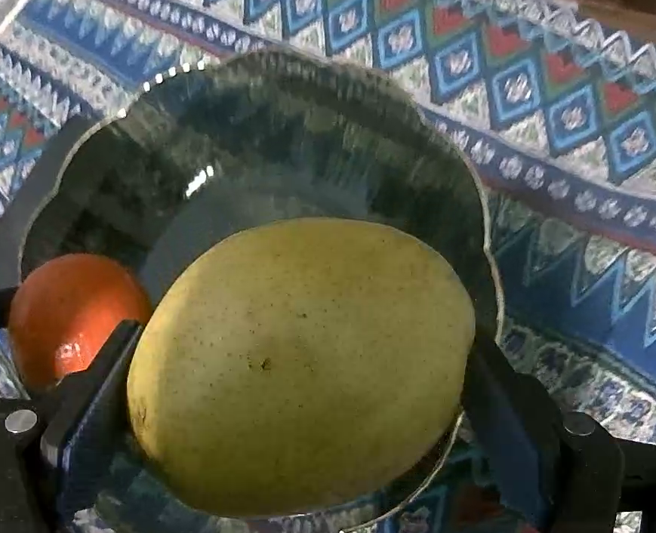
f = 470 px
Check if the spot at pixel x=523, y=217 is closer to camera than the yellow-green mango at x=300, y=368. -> No
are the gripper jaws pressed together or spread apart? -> spread apart
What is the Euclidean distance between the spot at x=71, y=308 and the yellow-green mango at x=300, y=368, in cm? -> 11.9 centimetres
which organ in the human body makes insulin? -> the pancreas
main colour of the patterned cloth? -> mostly blue
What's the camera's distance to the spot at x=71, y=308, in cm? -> 15.9 centimetres
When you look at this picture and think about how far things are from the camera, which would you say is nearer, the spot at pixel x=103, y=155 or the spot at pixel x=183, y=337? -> The spot at pixel x=183, y=337
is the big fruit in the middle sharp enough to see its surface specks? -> yes, specks are visible
